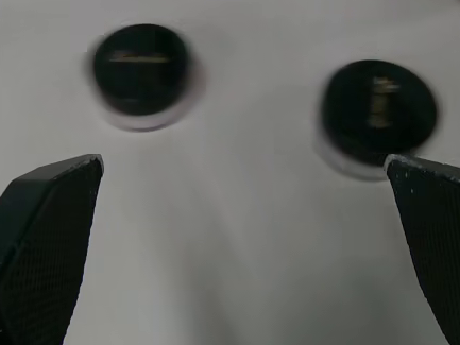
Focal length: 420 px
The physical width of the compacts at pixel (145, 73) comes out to 5 cm.
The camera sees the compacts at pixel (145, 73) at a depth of 21 cm.
